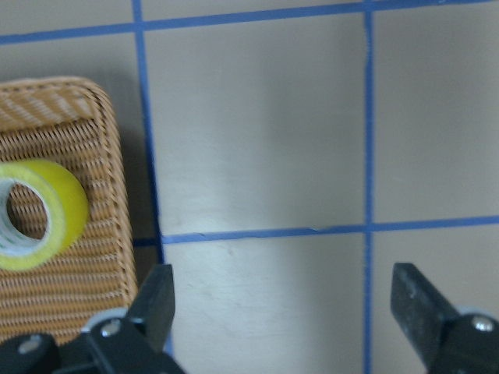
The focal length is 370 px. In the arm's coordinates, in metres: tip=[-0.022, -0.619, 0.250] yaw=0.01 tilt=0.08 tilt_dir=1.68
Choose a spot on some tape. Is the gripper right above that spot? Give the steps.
Tape: pixel (61, 194)
Going straight down, the gripper lands at: (273, 192)
Error right in the picture ≈ -0.212 m
Error up in the picture ≈ 0.009 m
Picture right, in the arm's axes = (cos(yaw), sin(yaw)) = (cos(0.01), sin(0.01)) = (1.000, 0.010)
Picture up, in the arm's axes = (-sin(yaw), cos(yaw)) = (-0.010, 1.000)
Move = error right * picture right + error up * picture up = -0.212 * (1.000, 0.010) + 0.009 * (-0.010, 1.000) = (-0.212, 0.007) m
Target = tip + move = (-0.022, -0.619) + (-0.212, 0.007) = (-0.234, -0.612) m
Distance to move = sqrt((-0.212)^2 + 0.007^2) = 0.212 m
Lined up (within 0.02 m)? 0.212 >= 0.02, so no
